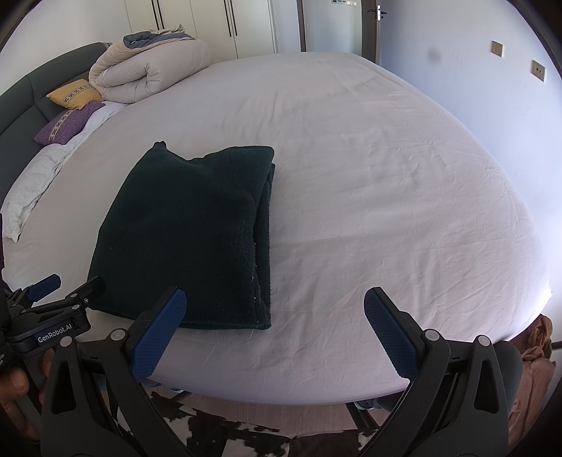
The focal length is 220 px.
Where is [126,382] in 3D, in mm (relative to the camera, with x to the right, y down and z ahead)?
(-44, 46, 41)

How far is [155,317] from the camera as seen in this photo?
3.17 inches

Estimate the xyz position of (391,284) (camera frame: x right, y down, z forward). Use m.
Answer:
(0.123, 0.057, 0.195)

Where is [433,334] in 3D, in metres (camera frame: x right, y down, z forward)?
(0.066, 0.043, 0.063)

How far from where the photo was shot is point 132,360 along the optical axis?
55mm

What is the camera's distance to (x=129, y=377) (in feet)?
0.14

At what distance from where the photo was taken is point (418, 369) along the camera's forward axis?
5.3 cm

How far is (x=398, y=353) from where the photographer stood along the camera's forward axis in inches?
2.82

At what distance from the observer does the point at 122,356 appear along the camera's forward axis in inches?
2.01

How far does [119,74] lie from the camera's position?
0.76 metres

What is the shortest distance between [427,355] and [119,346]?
0.373ft

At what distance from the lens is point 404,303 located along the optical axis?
0.18m

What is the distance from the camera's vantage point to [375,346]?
16.1 centimetres
